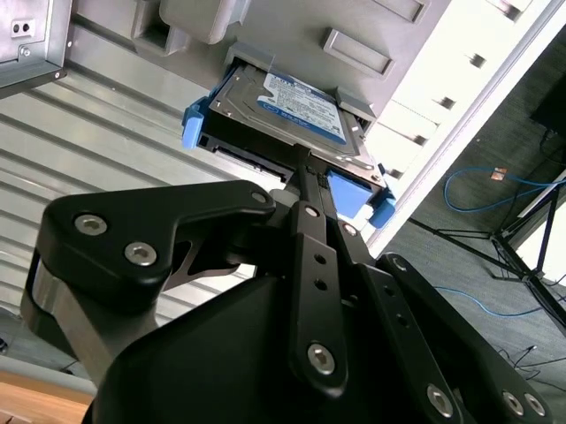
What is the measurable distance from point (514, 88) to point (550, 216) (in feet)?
1.363

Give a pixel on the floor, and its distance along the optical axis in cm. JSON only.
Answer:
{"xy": [495, 185], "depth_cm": 127.7}

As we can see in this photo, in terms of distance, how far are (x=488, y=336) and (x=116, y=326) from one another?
200.8 centimetres

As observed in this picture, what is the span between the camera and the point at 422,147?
33.7 cm

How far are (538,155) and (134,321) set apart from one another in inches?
58.01

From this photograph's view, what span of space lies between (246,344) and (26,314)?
0.058 m

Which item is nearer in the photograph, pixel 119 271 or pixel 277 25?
pixel 119 271

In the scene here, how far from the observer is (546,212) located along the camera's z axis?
115.4 cm

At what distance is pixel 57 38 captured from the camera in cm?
28.7

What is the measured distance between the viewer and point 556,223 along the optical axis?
1.173 meters

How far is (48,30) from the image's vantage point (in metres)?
0.281

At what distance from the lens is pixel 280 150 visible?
17.9 centimetres

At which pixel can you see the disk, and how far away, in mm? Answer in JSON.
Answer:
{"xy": [296, 110], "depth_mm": 223}

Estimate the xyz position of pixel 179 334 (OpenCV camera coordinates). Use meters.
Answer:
(-0.019, 0.023, 0.063)

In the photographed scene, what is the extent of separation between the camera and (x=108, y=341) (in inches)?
2.52

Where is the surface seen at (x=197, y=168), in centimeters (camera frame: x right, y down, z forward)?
(-8.6, -4.3, 35.8)

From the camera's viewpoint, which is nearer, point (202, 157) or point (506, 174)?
point (202, 157)

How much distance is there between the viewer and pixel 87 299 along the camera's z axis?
70 mm
